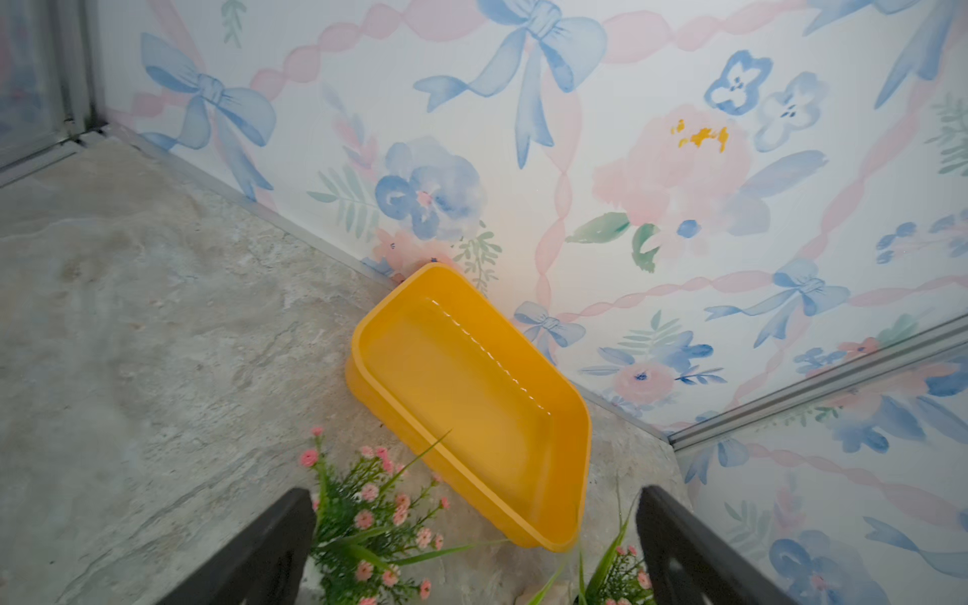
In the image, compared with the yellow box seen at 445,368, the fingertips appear lower.
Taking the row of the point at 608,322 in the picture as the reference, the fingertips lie below it.
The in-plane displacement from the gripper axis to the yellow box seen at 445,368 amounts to 4.7 cm left and 21.7 cm down.
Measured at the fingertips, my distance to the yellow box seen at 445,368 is 41.5 cm.
